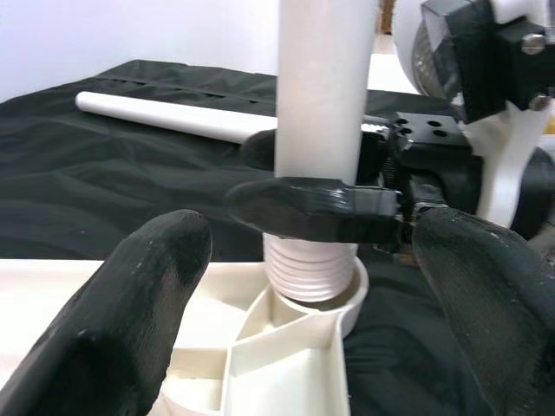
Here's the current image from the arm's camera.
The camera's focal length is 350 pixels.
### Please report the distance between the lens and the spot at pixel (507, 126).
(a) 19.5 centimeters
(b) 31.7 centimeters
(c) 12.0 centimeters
c

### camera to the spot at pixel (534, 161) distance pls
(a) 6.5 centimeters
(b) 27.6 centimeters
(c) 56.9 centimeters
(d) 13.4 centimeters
d

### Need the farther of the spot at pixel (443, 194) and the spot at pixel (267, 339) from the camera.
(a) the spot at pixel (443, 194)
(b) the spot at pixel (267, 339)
b

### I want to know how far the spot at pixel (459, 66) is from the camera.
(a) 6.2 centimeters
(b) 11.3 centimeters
b

